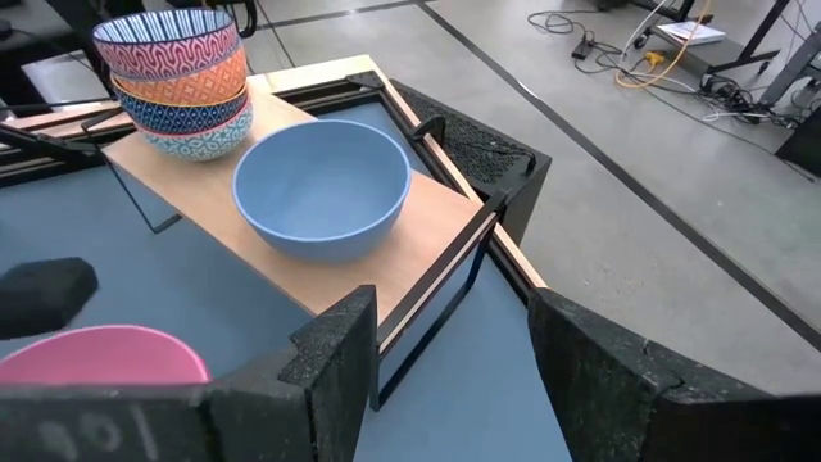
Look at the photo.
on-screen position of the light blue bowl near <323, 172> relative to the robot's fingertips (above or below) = above
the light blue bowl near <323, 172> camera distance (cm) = 43
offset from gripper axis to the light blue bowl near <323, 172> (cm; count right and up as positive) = [-11, -3]
